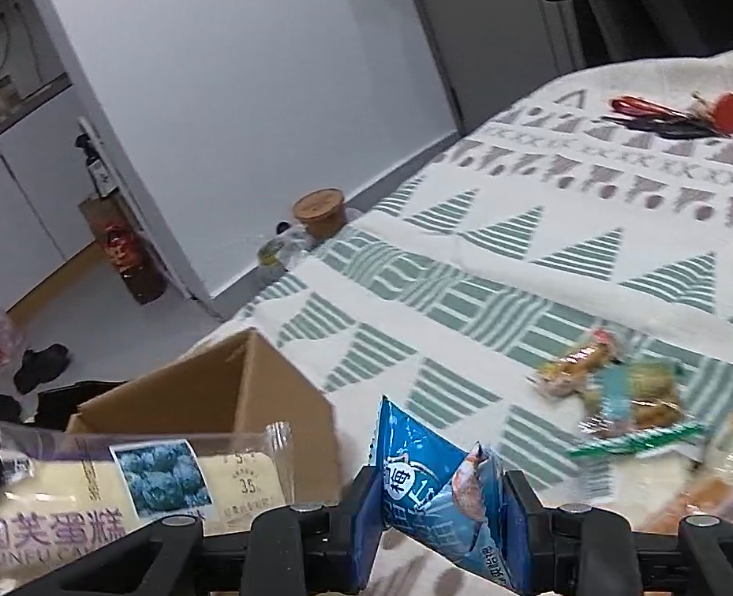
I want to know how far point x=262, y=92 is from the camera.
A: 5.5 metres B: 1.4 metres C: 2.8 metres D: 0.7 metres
B
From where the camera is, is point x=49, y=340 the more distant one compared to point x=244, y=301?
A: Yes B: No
A
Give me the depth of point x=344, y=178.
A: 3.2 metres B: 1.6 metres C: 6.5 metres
B
